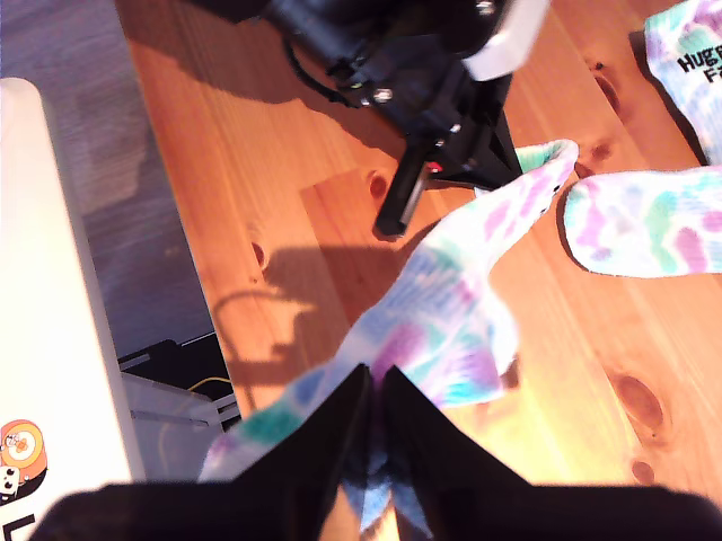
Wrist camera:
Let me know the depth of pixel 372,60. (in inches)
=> 10.0
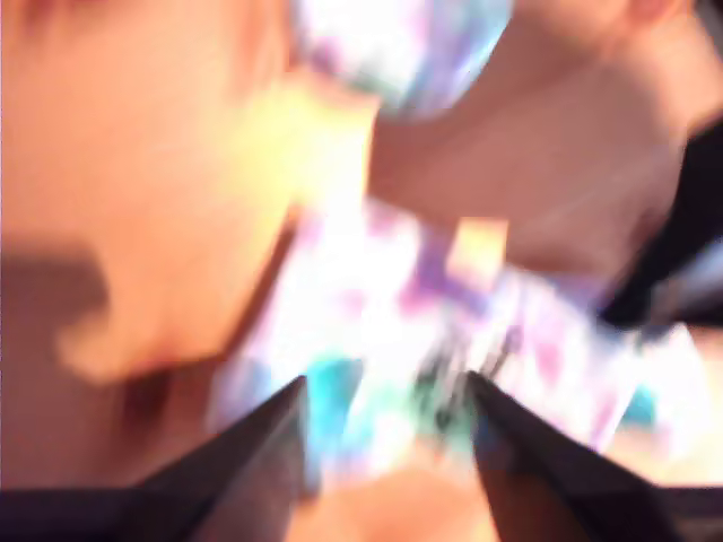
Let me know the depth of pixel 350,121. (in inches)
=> 7.8
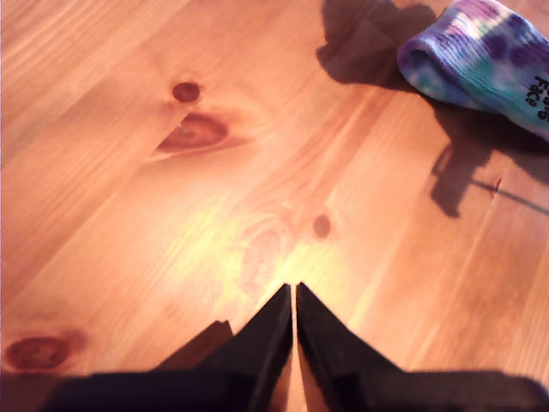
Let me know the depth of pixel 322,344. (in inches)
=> 3.5
